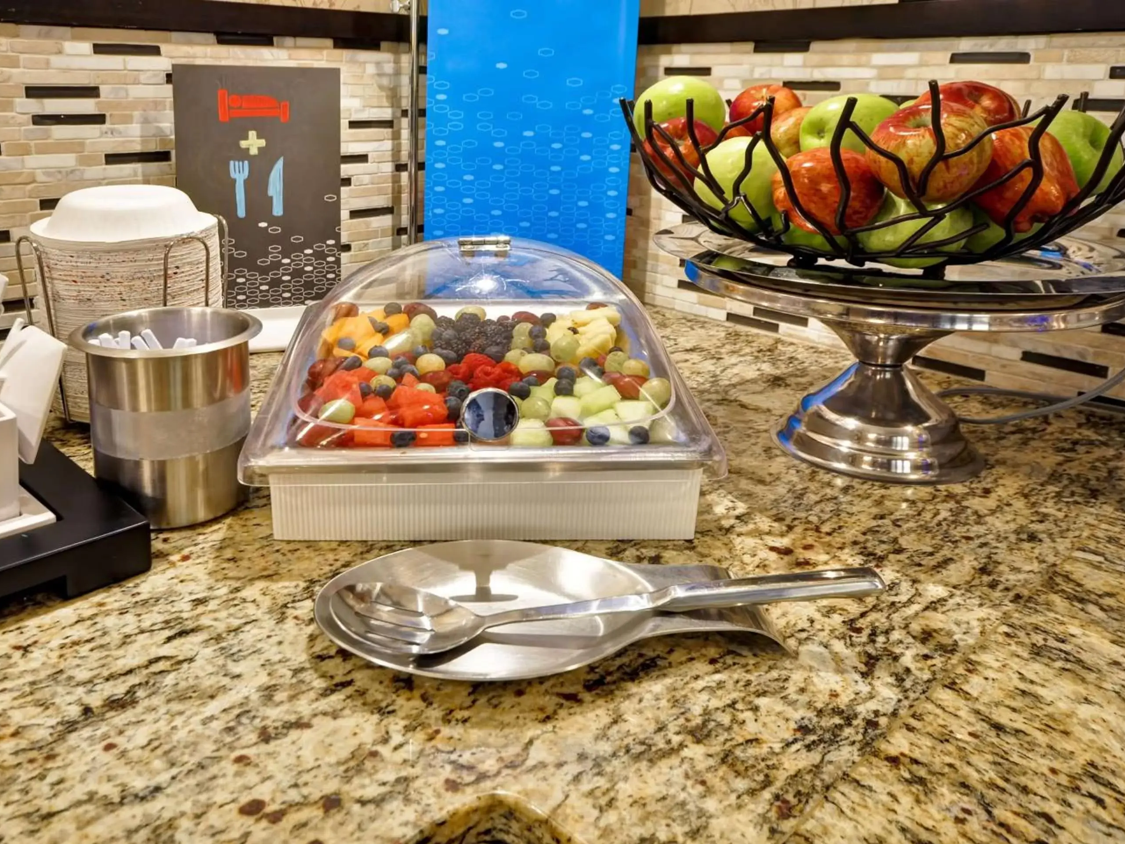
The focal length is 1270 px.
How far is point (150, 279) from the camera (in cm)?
88.8
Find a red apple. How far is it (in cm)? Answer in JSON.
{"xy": [923, 149], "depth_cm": 75.3}
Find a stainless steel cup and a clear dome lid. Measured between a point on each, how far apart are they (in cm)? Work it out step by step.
Stainless steel cup: pixel (171, 410), depth ~ 73.4 cm
Clear dome lid: pixel (476, 372), depth ~ 81.5 cm
Difference across the image ~ 17.8 cm
Depth difference = 81.5 - 73.4 = 8.1 cm
Straight-line distance = sqrt(difference across the image**2 + depth difference**2) = sqrt(17.8**2 + 8.1**2) = 19.6 cm
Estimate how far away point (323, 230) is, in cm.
120.5
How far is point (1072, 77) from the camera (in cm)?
98.7
